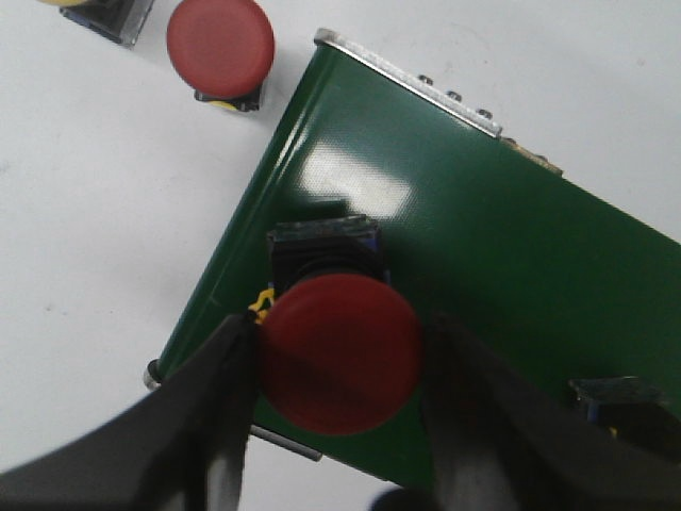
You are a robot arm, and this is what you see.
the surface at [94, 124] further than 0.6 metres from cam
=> No
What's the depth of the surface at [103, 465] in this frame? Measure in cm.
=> Roughly 6.4 centimetres
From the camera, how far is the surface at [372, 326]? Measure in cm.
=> Roughly 11.8 centimetres
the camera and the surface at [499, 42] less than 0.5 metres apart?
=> Yes
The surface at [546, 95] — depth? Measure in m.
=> Roughly 0.282 metres
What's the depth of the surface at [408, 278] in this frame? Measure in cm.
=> Roughly 21.5 centimetres
